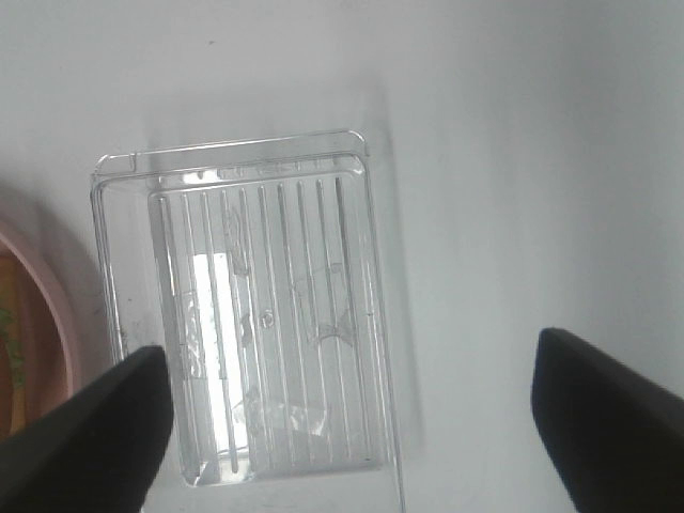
| the surface at (253, 454) z-depth | 309 mm |
| straight-line distance the surface at (90, 59) to the surface at (612, 297) | 317 mm |
| the surface at (612, 297) camera range | 299 mm |
| the surface at (156, 190) depth estimate | 300 mm |
| less depth (the surface at (33, 435) vs the surface at (554, 105)) | The surface at (33, 435) |
| the surface at (609, 350) distance from viewpoint | 301 mm |
| distance camera to the surface at (90, 59) | 298 mm |
